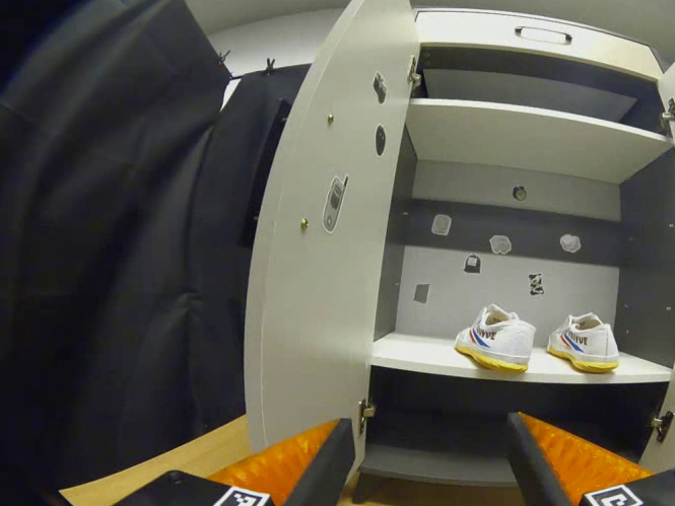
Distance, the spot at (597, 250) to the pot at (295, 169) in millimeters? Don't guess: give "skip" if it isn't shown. skip
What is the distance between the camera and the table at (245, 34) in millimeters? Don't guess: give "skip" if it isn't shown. skip
